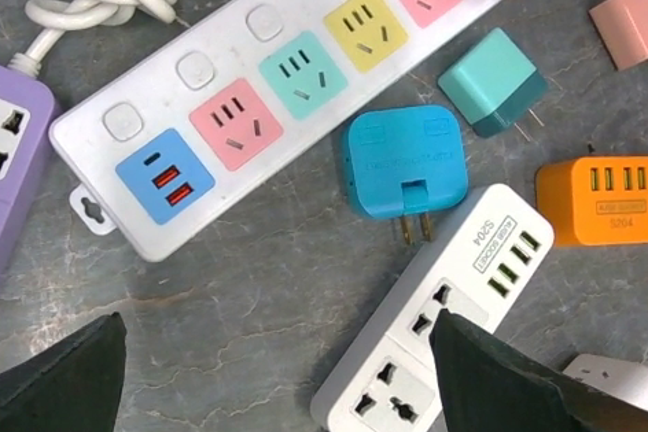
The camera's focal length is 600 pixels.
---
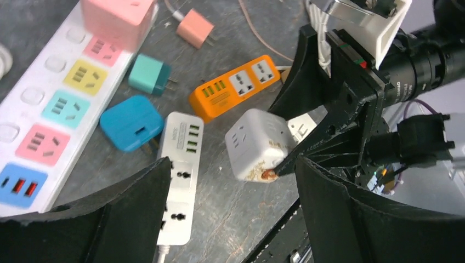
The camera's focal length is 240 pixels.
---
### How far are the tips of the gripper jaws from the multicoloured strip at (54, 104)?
21.6 centimetres.

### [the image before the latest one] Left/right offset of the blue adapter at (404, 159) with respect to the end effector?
Right 6.4 centimetres.

